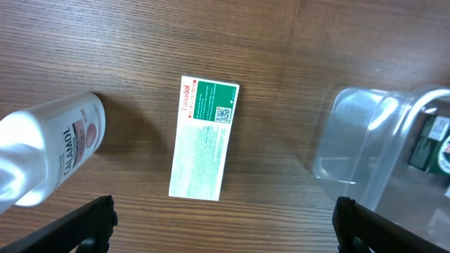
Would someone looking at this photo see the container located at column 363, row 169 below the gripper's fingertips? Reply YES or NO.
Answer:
NO.
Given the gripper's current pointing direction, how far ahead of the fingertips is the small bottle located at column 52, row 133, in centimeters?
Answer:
5.1 centimeters.
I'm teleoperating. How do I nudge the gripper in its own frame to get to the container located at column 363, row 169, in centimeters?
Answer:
Right: 16.5 centimeters, down: 9.4 centimeters and forward: 15.2 centimeters.
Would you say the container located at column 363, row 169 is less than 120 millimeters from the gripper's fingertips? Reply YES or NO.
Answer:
NO.
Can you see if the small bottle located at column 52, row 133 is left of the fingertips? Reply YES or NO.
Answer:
YES.
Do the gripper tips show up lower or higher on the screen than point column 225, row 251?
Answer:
Higher.
